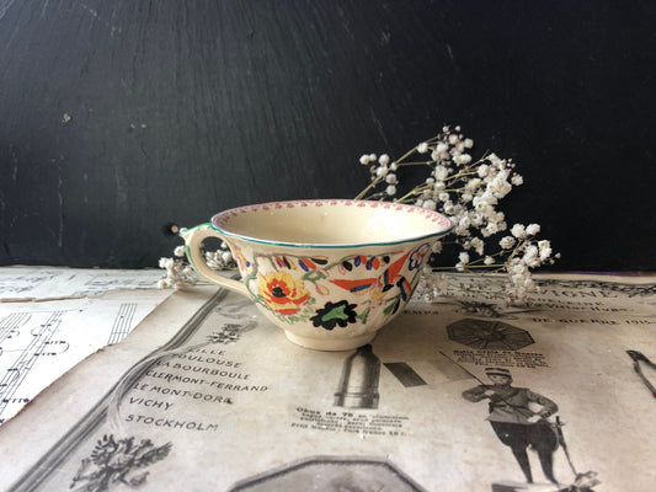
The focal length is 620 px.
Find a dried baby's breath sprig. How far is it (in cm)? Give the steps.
Position in the image: (448, 197)
Endpoints: (160, 260), (537, 226)
Size in pixels = sqrt((537 - 160)^2 + (260 - 226)^2) = 379 px
True size: about 20.4 cm
Distance = focal length * true size / size in pixels = 620 * 20.4 / 379 = 33.4 cm
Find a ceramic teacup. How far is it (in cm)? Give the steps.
Position in the image: (324, 263)
Endpoints: (188, 256), (422, 266)
Size in pixels = sqrt((422 - 188)^2 + (266 - 256)^2) = 234 px
True size: about 9.2 cm
Distance = focal length * true size / size in pixels = 620 * 9.2 / 234 = 24.4 cm
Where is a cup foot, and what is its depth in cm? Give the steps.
Position in the image: (329, 342)
Endpoints: (287, 338), (373, 338)
Size in pixels = 373 - 287 = 86 px
True size: about 3.5 cm
Distance = focal length * true size / size in pixels = 620 * 3.5 / 86 = 25.2 cm
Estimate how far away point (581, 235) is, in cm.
34.6
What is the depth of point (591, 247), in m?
0.348
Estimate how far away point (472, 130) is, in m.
0.332
